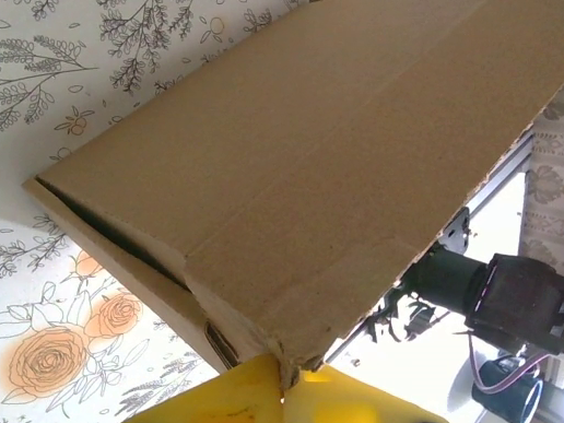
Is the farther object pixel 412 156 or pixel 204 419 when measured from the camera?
pixel 412 156

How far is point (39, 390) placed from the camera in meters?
0.221

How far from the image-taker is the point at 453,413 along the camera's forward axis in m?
0.718

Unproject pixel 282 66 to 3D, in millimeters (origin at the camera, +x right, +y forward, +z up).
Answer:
(0, 185, 63)

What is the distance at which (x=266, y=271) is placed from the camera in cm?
9.2

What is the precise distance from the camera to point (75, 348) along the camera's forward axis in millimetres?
229

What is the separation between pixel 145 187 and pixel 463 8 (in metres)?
0.132

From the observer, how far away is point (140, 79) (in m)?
0.217

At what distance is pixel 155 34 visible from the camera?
21.7 centimetres

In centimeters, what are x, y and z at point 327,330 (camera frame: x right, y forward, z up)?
(0.8, 7.9, -2.2)

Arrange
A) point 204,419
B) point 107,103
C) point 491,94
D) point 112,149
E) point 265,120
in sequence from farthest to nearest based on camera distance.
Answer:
1. point 107,103
2. point 112,149
3. point 265,120
4. point 491,94
5. point 204,419

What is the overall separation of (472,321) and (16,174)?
0.401m

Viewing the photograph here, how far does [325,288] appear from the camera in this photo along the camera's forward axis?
0.281 feet

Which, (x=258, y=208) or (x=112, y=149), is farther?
(x=112, y=149)

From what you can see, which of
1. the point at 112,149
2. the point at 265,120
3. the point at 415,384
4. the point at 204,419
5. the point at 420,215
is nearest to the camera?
the point at 204,419

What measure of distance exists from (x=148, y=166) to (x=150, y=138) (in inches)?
1.11

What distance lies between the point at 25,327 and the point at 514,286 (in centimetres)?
38.9

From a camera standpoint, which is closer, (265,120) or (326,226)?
(326,226)

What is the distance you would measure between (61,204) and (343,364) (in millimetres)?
342

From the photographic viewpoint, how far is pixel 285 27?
0.239 meters

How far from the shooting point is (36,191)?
0.183 m

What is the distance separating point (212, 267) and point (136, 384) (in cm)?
20.5

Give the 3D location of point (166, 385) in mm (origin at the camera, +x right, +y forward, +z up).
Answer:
(-77, 279, -116)
